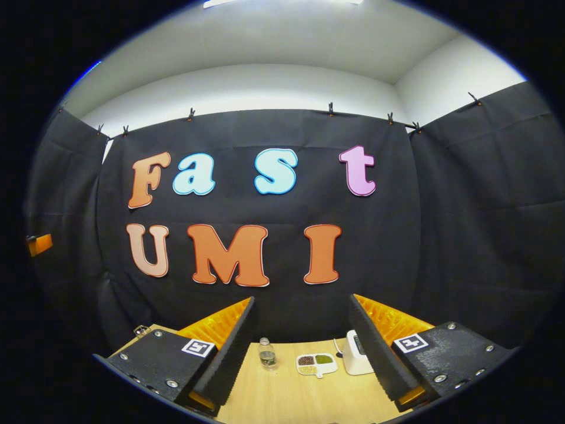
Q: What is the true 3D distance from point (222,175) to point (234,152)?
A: 4.6 inches
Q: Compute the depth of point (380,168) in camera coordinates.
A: 28.3 inches
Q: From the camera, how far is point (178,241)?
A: 27.2 inches
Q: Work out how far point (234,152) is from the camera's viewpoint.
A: 28.2 inches
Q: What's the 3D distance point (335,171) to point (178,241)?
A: 28.2 inches
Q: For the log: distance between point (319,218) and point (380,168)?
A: 14.7 inches
